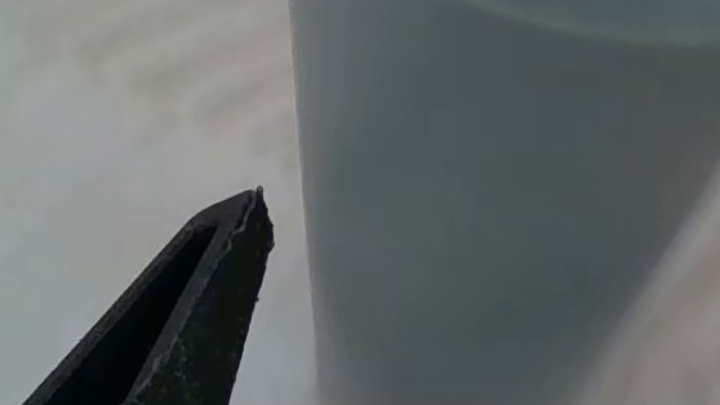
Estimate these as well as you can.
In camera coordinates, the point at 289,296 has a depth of 8.7 inches.
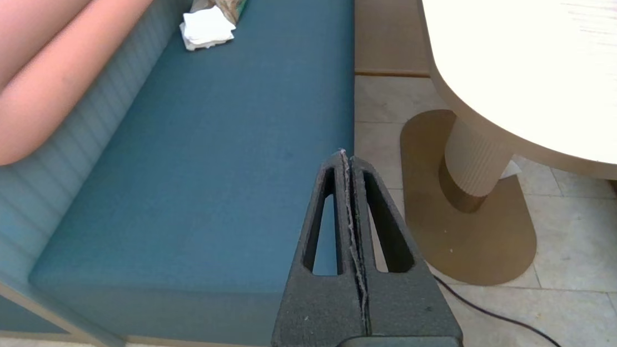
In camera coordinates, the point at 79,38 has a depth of 24.0 inches.
